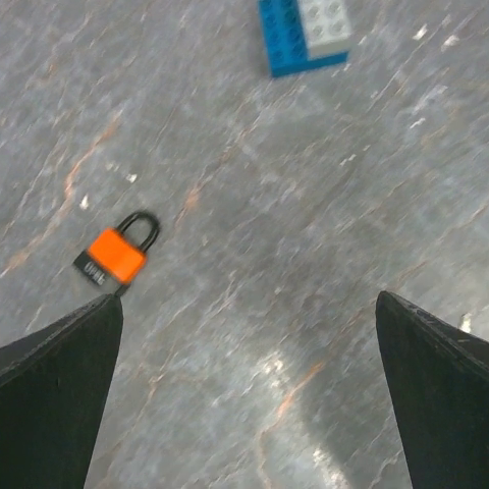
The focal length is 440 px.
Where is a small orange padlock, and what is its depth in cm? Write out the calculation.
Pixel: (111, 259)
Endpoints: (93, 281), (157, 218)
Size in the image = √((157 - 93)² + (281 - 218)²) = 90 px
True size ≈ 7.2 cm
Depth = focal length × true size / size in the image = 440 × 7.2 / 90 = 35.2 cm
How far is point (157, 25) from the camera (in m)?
0.393
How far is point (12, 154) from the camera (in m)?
0.398
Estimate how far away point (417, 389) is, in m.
0.111
